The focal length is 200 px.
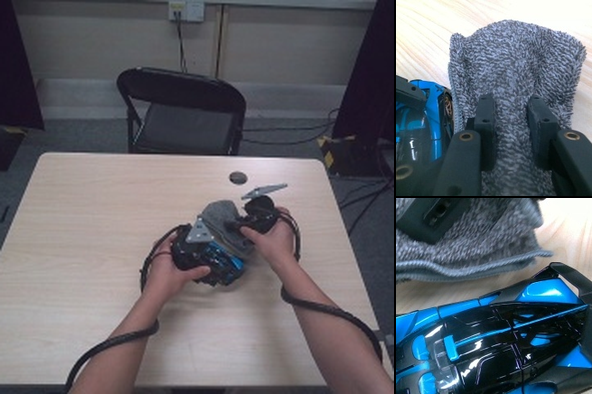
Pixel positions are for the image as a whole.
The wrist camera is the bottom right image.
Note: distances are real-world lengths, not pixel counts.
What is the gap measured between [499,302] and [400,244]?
6.2cm

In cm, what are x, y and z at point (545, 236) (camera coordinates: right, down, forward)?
(5.0, -6.0, 20.5)

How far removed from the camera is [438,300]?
0.14m

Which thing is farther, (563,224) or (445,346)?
(563,224)

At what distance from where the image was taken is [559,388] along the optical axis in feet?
0.28

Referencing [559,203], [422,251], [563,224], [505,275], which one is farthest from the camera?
[559,203]

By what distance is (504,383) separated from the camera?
8.2 centimetres

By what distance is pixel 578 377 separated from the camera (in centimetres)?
9.0

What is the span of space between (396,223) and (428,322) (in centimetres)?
5.5

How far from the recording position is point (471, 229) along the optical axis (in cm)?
11.2

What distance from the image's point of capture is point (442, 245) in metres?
0.11

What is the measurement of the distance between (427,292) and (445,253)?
0.146ft

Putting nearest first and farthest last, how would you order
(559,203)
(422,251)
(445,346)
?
(445,346)
(422,251)
(559,203)

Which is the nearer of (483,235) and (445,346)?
(445,346)

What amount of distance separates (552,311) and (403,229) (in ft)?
0.30

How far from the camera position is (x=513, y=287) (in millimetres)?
119

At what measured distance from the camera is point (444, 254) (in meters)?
0.11

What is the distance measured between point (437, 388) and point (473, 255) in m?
0.07

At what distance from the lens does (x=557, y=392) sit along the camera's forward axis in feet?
0.28

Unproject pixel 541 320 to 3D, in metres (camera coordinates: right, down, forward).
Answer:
(0.023, 0.012, 0.100)

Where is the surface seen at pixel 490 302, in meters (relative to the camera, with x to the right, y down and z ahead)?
(-0.002, 0.004, 0.111)

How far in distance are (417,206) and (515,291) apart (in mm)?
70

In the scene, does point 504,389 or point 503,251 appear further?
point 503,251
